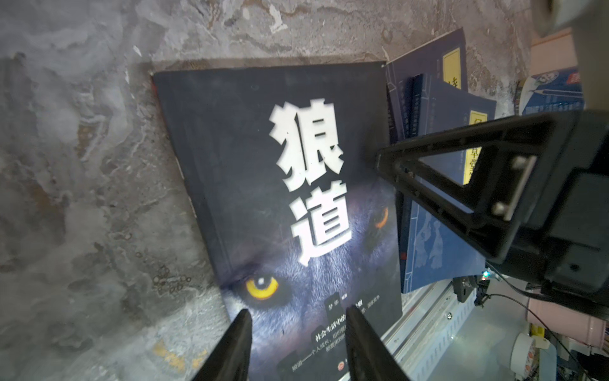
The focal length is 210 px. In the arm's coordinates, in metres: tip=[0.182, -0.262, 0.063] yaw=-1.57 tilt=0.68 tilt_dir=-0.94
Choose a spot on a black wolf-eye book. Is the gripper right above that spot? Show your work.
Black wolf-eye book: at (278, 135)
Where the gripper would land: (268, 284)
Error right in the image ≈ 0.005 m
Error up in the image ≈ 0.078 m
Image right, in the arm's axes = (cos(yaw), sin(yaw)) = (cos(-1.57), sin(-1.57)) = (0.001, -1.000)
Image up, in the arm's axes = (-sin(yaw), cos(yaw)) = (1.000, 0.001)
Move = error right · image right + error up · image up = 0.005 · (0.001, -1.000) + 0.078 · (1.000, 0.001) = (0.078, -0.005) m
Goal = tip + move = (0.182, -0.262) + (0.078, -0.005) = (0.260, -0.267) m
Length of the move = √(0.078² + (-0.005)²) = 0.078 m
Lined up (within 0.02 m)? 0.078 ≥ 0.02, so no
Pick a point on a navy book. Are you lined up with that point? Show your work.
Navy book: at (436, 256)
Where the gripper would land: (268, 284)
Error right in the image ≈ 0.177 m
Error up in the image ≈ -0.017 m (as if seen from straight overhead; perspective puts the point's pixel above the landing spot)
Image right, in the arm's axes = (cos(yaw), sin(yaw)) = (cos(-1.57), sin(-1.57)) = (0.001, -1.000)
Image up, in the arm's axes = (-sin(yaw), cos(yaw)) = (1.000, 0.001)
Move = error right · image right + error up · image up = 0.177 · (0.001, -1.000) + (-0.017) · (1.000, 0.001) = (-0.017, -0.177) m
Goal = tip + move = (0.182, -0.262) + (-0.017, -0.177) = (0.165, -0.439) m
Length of the move = √((-0.017)² + (-0.177)²) = 0.178 m
Lined up (within 0.02 m)? 0.178 ≥ 0.02, so no
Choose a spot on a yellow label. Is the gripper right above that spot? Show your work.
Yellow label: at (451, 57)
Where the gripper would land: (268, 284)
Error right in the image ≈ 0.188 m
Error up in the image ≈ 0.162 m
Image right, in the arm's axes = (cos(yaw), sin(yaw)) = (cos(-1.57), sin(-1.57)) = (0.001, -1.000)
Image up, in the arm's axes = (-sin(yaw), cos(yaw)) = (1.000, 0.001)
Move = error right · image right + error up · image up = 0.188 · (0.001, -1.000) + 0.162 · (1.000, 0.001) = (0.162, -0.188) m
Goal = tip + move = (0.182, -0.262) + (0.162, -0.188) = (0.344, -0.450) m
Length of the move = √(0.162² + (-0.188)²) = 0.248 m
Lined up (within 0.02 m)? 0.248 ≥ 0.02, so no
